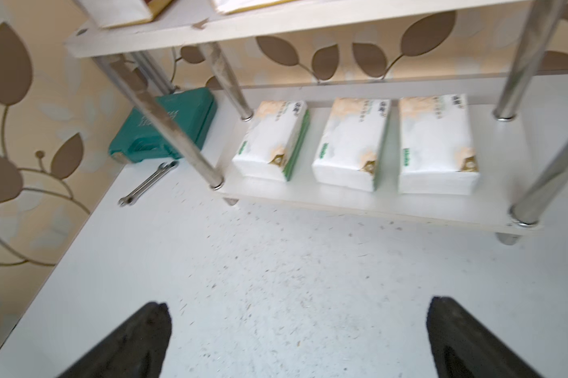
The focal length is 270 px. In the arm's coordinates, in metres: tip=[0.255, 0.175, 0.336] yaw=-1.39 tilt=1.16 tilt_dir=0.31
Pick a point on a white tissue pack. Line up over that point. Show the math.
White tissue pack: pixel (347, 158)
Spot straight below the gripper: (369, 375)
Gap right in the image ≈ 0.018 m (measured parallel to the ground, though from here the point appears left of the landing spot)
Gap up in the image ≈ 0.224 m
Image right, in the arm's axes = (cos(yaw), sin(yaw)) = (cos(-1.39), sin(-1.39)) = (0.180, -0.984)
Image up, in the arm's axes = (-sin(yaw), cos(yaw)) = (0.984, 0.180)
Move = gap right × image right + gap up × image up = 0.018 × (0.180, -0.984) + 0.224 × (0.984, 0.180) = (0.224, 0.023) m
Goal = tip + move = (0.255, 0.175) + (0.224, 0.023) = (0.479, 0.198) m
Length of the move = √(0.224² + 0.023²) = 0.225 m
Lined up already (within 0.02 m)? 0.225 ≥ 0.02, so no
